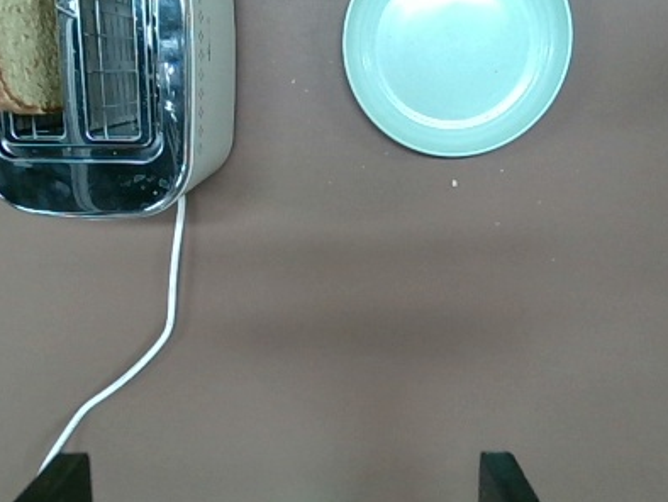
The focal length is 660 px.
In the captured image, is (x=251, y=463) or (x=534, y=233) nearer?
(x=534, y=233)

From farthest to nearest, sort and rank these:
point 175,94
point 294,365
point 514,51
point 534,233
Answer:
point 294,365 > point 534,233 > point 514,51 > point 175,94

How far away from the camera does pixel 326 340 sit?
0.668 m

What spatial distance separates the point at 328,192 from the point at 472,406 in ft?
0.875

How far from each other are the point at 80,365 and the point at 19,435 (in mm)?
112

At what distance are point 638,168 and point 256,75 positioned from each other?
0.367m

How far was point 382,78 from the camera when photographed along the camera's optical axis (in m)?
0.588

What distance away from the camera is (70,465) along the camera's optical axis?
0.145 metres

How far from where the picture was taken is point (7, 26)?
0.391 meters

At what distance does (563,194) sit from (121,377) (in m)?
0.480

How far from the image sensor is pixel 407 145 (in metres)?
0.594

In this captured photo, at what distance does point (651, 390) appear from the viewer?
67.2 cm

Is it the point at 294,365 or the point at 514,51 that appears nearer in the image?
the point at 514,51

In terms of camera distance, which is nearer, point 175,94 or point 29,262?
point 175,94

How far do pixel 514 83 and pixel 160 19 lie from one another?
0.324 meters

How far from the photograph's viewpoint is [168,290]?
0.657m

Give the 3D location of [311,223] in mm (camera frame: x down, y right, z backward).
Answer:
(-28, -22, -635)

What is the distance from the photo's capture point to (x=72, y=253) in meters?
0.651

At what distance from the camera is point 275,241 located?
64.1 cm

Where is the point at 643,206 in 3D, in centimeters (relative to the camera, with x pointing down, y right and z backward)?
(-4.3, 29.3, -62.2)

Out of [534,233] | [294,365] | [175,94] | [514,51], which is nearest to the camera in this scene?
[175,94]

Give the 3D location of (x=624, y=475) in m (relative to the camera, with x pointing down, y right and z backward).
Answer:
(0.235, 0.305, -0.699)

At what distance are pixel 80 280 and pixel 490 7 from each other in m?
0.471
